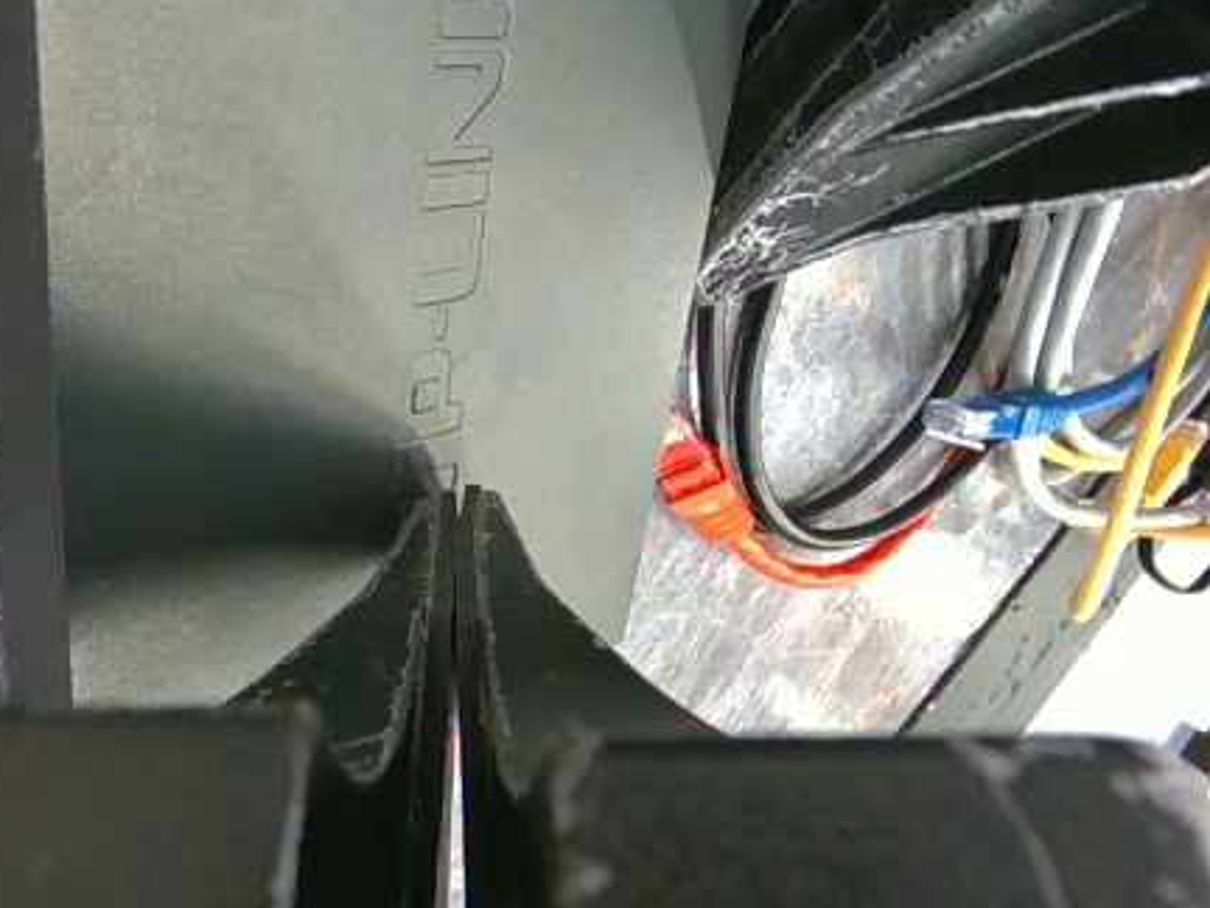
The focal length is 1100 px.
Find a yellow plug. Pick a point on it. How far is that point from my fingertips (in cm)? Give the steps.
Where the fingertips would meet: pixel (454, 514), depth: about 14.9 cm
Yellow plug: pixel (1183, 444), depth: about 42.5 cm
Ahead = object depth - fingertip depth = 42.5 - 14.9 = 27.6 cm
Right of the fingertips: about 28.2 cm
Down from the fingertips: about 0.8 cm
Total distance = sqrt(ahead^2 + right^2 + down^2) = sqrt(27.6^2 + 28.2^2 + 0.8^2) = 39.5 cm
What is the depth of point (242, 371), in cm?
12.2
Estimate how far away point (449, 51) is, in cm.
12.4
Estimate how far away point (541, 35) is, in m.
0.131
